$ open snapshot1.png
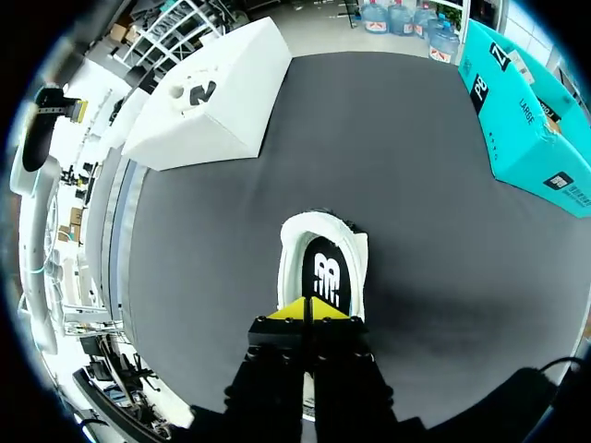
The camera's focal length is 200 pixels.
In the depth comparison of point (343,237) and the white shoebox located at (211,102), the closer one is point (343,237).
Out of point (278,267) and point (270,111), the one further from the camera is point (270,111).
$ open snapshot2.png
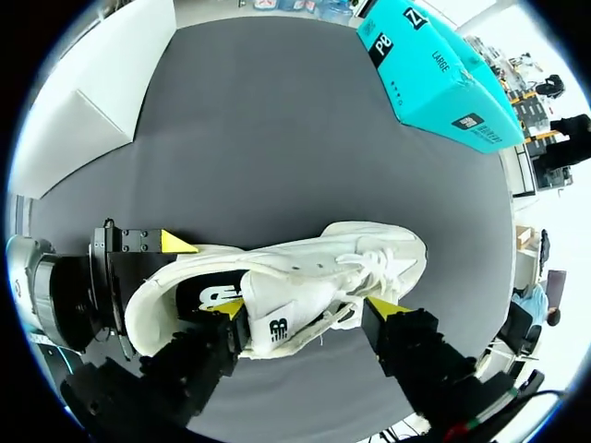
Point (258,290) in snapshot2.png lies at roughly 9.9cm from the camera.
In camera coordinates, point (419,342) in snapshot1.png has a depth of 19.6cm.
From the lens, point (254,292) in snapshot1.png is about 27.3cm away.
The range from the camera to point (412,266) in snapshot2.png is 18.0cm.
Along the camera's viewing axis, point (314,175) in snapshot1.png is 27.4cm out.
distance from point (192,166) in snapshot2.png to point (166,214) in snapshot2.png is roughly 6.0cm
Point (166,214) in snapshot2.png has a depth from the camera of 17.1cm.
